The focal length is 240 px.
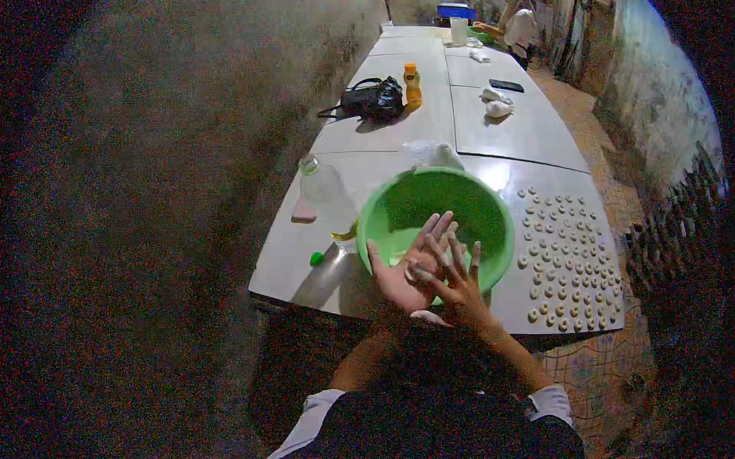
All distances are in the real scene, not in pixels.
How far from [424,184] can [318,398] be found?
1.468ft

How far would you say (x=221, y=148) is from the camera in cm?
61.8

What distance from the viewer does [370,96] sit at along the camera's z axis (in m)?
0.84

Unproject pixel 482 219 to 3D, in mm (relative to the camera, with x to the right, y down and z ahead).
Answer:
(220, -20, 415)

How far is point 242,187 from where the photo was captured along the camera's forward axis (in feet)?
1.98

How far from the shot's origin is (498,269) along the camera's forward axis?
0.36m

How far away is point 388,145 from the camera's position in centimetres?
70.4

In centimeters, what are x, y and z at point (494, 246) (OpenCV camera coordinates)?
(23.1, 3.0, 38.4)

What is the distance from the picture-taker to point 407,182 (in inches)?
19.64

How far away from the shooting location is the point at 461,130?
0.69 meters

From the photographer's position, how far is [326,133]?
84.1 centimetres

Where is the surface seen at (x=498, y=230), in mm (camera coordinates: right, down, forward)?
(242, 1, 390)

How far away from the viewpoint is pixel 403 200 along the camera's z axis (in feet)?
1.64
